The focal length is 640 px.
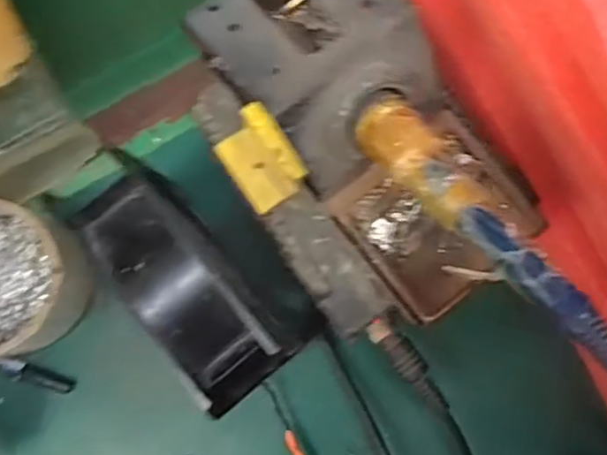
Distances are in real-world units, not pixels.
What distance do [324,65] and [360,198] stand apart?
0.071 meters

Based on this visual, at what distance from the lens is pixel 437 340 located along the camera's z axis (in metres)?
0.393

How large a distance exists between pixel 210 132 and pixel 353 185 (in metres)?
0.080

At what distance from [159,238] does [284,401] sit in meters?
0.149

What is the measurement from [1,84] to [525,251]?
10.98 inches

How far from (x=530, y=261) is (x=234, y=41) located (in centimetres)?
13.7

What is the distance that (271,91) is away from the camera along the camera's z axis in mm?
235

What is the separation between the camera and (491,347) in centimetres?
38.6

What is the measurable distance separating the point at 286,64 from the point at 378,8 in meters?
0.040

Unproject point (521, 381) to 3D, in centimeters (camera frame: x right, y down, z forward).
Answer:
(13.3, 9.3, 37.8)

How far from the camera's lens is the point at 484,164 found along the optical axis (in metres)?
0.279

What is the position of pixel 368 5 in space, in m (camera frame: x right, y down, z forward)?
(0.025, -0.082, 0.234)

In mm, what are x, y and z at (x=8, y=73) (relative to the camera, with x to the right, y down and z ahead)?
(-149, -79, 347)

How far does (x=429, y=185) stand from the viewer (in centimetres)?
21.7

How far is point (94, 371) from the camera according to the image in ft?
1.280

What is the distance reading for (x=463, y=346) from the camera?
1.281ft

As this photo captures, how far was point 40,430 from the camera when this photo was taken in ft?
1.275

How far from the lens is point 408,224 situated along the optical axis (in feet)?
0.930
